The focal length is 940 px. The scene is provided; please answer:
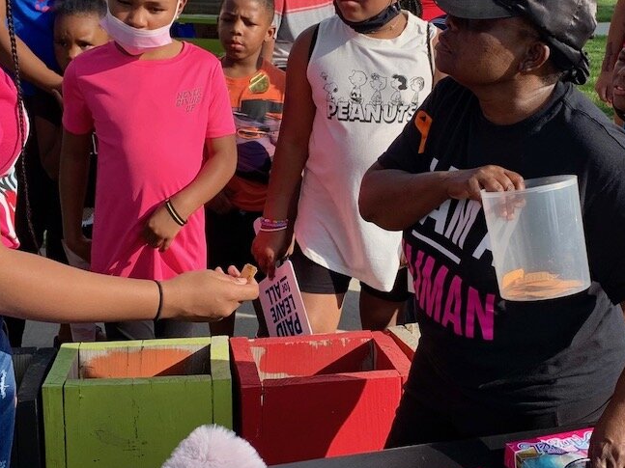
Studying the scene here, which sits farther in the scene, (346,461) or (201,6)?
(201,6)

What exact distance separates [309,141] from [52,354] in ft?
3.43

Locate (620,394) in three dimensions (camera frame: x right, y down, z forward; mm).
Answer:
(504, 262, 1518)

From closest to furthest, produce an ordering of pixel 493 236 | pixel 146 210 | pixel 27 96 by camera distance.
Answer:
pixel 493 236
pixel 146 210
pixel 27 96

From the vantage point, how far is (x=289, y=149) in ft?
10.1

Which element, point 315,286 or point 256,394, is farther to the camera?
point 315,286

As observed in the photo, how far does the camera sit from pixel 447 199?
5.67ft

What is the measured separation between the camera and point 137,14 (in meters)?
2.87

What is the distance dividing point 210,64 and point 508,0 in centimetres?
147

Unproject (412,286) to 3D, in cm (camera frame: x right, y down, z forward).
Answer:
(22, 11, 204)

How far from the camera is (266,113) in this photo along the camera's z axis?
13.1 ft

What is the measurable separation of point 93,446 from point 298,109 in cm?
125

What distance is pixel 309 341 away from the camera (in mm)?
2585

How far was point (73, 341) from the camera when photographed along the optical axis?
3162 millimetres

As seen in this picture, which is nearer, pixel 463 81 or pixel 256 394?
pixel 463 81

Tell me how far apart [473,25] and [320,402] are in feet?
3.63

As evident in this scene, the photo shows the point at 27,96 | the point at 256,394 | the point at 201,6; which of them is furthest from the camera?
the point at 201,6

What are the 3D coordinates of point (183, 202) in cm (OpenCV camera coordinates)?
(-39, -10, 284)

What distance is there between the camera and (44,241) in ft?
13.9

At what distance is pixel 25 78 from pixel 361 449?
218cm

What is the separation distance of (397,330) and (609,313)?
0.99 meters

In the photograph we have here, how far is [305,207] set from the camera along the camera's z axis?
312cm

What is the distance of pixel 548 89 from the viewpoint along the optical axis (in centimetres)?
174
